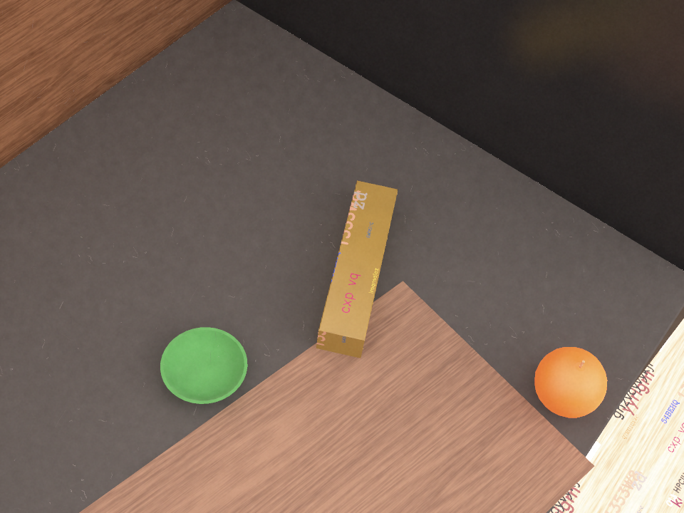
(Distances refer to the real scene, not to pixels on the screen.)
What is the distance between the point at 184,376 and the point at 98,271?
15.3 centimetres

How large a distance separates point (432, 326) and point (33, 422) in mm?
391

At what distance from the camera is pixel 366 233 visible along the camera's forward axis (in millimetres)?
948

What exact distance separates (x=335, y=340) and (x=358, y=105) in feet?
1.11

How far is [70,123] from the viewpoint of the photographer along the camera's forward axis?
41.19 inches

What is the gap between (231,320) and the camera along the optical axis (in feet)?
3.01

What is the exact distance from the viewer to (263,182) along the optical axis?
102.2 centimetres

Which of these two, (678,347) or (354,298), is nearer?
(354,298)

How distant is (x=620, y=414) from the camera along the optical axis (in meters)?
1.91

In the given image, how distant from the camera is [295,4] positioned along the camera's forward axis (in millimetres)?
1135

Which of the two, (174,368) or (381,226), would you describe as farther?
(381,226)

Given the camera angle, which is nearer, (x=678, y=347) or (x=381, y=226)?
(x=381, y=226)

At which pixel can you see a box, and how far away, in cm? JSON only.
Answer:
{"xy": [357, 270], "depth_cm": 92.1}

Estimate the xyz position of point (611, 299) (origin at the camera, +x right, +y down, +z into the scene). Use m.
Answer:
(0.284, 0.045, 0.973)

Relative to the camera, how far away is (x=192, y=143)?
1.04 meters

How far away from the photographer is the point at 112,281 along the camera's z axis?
93.2 cm

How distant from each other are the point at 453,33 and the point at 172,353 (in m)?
0.46

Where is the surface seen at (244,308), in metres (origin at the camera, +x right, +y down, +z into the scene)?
(-0.098, 0.052, 0.927)
